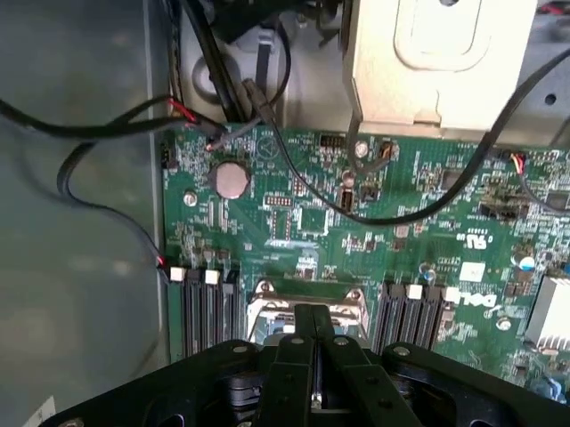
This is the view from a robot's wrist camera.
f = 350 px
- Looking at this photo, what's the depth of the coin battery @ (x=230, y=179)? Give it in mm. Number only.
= 196
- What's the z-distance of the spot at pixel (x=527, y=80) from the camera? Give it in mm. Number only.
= 158
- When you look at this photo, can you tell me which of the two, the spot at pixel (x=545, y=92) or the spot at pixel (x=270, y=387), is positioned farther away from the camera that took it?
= spot at pixel (x=545, y=92)
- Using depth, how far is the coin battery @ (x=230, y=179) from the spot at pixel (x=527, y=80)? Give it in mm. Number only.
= 152
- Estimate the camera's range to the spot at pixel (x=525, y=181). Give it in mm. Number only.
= 189
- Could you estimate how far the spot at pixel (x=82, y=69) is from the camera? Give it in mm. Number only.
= 130
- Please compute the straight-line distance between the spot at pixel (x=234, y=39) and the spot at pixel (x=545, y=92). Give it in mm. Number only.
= 170
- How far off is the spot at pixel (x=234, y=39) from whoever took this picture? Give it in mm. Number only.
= 184
